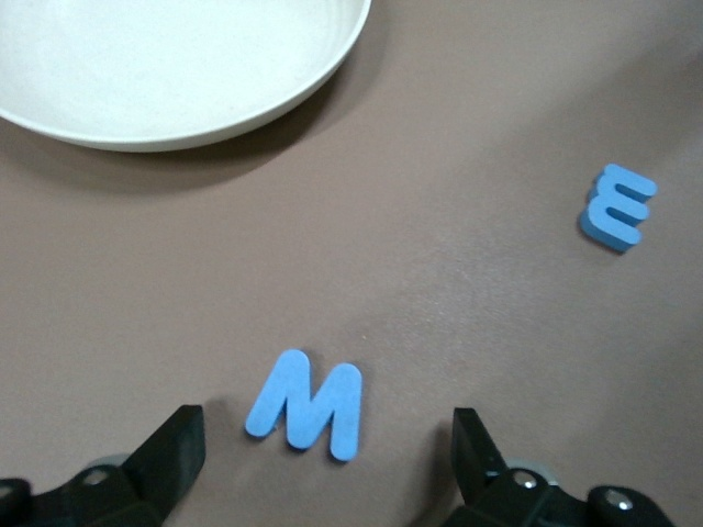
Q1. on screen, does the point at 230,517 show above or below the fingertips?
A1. In the photo, the point at 230,517 is below the fingertips.

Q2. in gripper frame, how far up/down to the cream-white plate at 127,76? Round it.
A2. It's 6 in up.

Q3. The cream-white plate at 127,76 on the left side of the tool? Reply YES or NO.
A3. YES

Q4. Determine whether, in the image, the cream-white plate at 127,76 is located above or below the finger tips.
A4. The cream-white plate at 127,76 appears above the finger tips in the image.

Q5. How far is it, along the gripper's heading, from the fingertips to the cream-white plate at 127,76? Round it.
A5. 2 in ahead.

